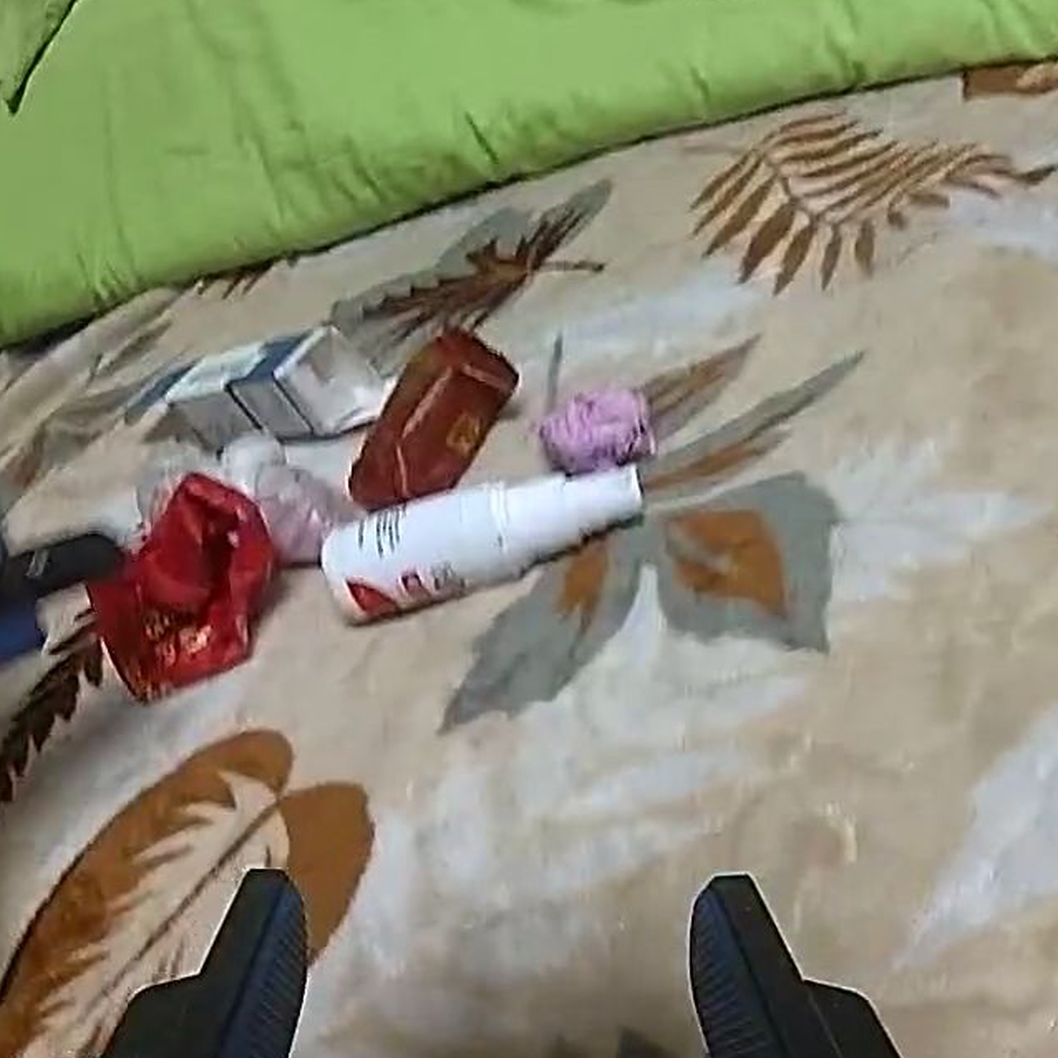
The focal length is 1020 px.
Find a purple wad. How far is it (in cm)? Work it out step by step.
Pixel: (599, 430)
Endpoints: (541, 443), (650, 419)
Size in pixels = √((650 − 541)² + (443 − 419)²) = 112 px
Actual size ≈ 3.4 cm
Distance from the camera = focal length × actual size ÷ size in pixels = 1020 × 3.4 ÷ 112 = 31.0 cm
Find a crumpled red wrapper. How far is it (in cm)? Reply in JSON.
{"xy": [189, 592], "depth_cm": 33.6}
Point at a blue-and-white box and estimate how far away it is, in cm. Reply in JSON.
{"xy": [281, 393], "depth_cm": 38.8}
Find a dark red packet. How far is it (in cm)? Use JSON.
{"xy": [438, 418], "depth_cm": 34.0}
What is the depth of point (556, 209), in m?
0.457
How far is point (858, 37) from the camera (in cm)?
39.9
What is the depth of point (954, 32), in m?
0.383
